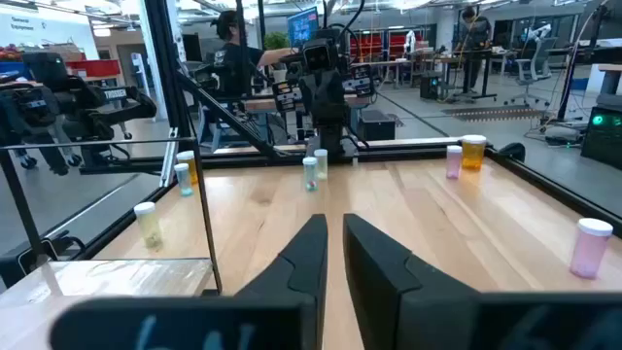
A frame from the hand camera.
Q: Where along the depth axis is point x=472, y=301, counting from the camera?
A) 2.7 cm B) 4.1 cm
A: B) 4.1 cm
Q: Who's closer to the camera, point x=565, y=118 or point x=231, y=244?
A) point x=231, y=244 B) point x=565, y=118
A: A) point x=231, y=244
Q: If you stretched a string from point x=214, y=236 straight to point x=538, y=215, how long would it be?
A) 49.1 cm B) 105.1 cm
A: A) 49.1 cm
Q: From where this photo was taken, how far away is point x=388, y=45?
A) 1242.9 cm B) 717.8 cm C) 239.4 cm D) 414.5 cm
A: D) 414.5 cm
